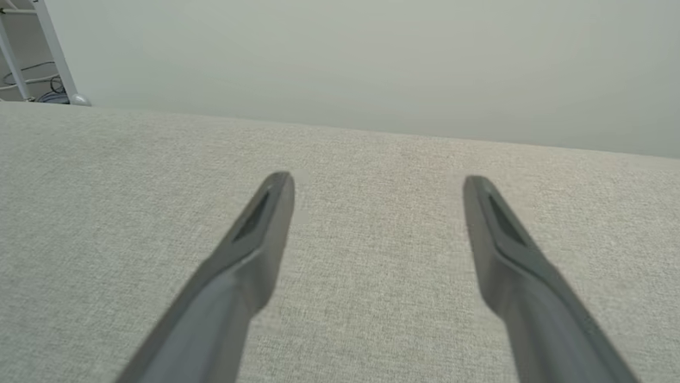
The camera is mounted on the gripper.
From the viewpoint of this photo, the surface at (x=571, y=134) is 25 inches away.
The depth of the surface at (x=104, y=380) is 9 inches.
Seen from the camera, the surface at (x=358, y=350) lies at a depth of 10 inches.
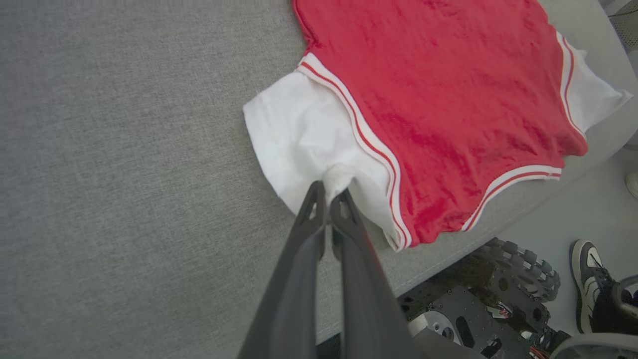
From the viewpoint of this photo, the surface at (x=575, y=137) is 10 inches away.
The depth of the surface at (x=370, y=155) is 7 inches.
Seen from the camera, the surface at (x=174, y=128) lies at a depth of 6 inches.
